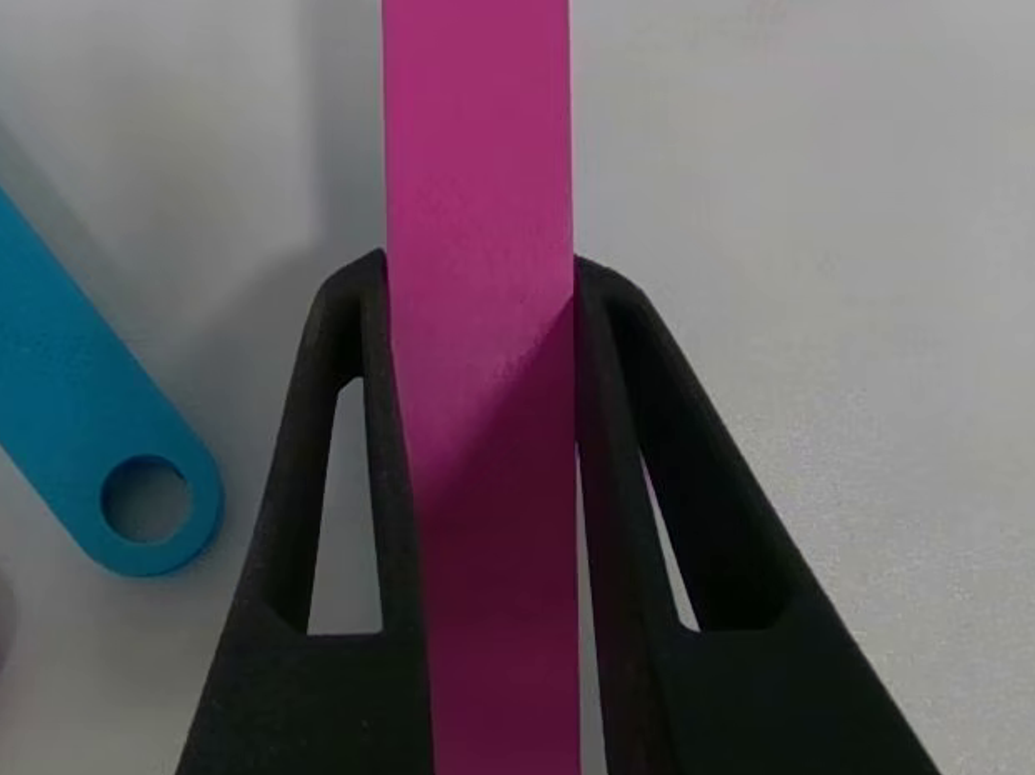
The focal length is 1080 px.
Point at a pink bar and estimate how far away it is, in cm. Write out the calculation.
Location: (477, 80)
Edge pixels: (390, 319), (572, 316)
Span in pixels = √((572 - 390)² + (319 - 316)²) = 182 px
True span ≈ 1.9 cm
Depth = focal length × true span / span in pixels = 1080 × 1.9 / 182 = 11.3 cm
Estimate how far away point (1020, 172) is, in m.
0.156
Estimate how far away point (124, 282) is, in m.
0.135
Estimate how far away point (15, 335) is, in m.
0.127
